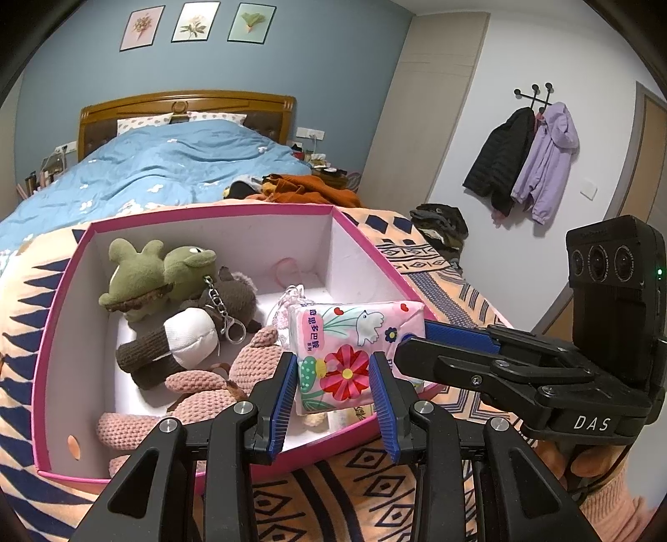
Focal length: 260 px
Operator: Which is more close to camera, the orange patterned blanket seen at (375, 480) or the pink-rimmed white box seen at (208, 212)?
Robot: the orange patterned blanket
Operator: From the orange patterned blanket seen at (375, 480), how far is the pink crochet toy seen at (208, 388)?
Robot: approximately 160 mm
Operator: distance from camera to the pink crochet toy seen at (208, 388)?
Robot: approximately 164 mm
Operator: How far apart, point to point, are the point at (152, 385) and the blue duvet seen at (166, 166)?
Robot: approximately 1093 mm
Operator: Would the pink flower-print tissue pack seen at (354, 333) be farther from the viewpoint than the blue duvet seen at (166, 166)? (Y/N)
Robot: N
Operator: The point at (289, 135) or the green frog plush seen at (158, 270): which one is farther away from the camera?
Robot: the point at (289, 135)
